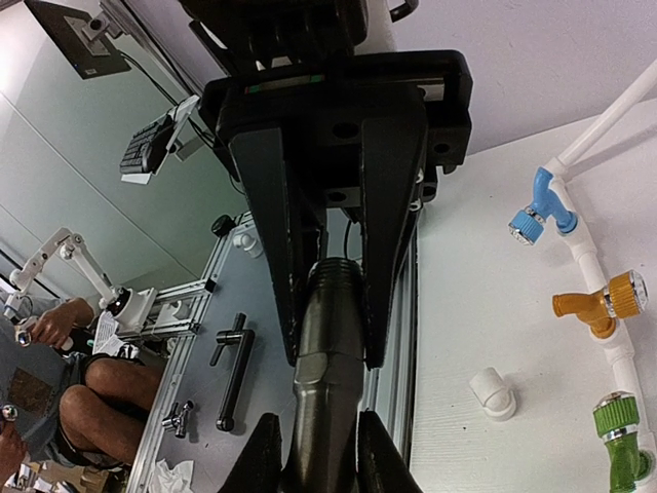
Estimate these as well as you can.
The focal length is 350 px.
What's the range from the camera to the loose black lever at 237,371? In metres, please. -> 0.583 m
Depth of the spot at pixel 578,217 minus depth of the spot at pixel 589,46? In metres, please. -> -0.073 m
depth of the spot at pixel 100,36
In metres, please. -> 0.543 m
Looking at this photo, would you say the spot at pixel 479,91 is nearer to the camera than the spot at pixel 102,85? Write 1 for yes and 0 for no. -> 1
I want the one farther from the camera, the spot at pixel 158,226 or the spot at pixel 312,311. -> the spot at pixel 158,226
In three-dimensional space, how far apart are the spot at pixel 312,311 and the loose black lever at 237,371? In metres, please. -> 0.542 m
